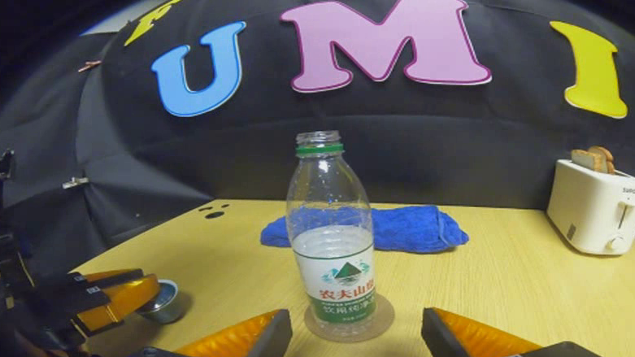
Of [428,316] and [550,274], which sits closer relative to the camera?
[428,316]

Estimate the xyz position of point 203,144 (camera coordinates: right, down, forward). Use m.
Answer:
(-0.317, -0.124, 0.705)

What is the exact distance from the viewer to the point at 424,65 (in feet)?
1.522

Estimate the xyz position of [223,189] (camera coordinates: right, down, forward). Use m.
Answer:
(-0.288, 0.026, 0.789)

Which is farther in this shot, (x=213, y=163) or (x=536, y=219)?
(x=213, y=163)

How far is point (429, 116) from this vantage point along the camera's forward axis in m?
0.506

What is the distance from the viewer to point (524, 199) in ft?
1.621

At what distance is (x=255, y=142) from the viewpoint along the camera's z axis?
0.660 m

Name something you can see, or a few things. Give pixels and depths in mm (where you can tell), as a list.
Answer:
- folded blue towel [401,227]: 462 mm
- uncapped clear water bottle [332,247]
- teacup [165,304]: 263 mm
- white toaster [599,206]
- wooden table [547,304]: 204 mm
- round coaster [378,322]: 243 mm

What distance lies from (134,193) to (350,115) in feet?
2.439

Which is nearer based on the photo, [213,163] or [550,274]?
[550,274]

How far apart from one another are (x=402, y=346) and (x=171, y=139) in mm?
816

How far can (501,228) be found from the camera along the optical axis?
0.428m

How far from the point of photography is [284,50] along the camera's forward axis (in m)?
0.535

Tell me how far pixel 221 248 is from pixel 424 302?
400 mm

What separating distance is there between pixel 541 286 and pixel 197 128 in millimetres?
839

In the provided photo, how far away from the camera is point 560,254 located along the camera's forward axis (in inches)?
11.64

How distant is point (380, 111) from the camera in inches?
21.09
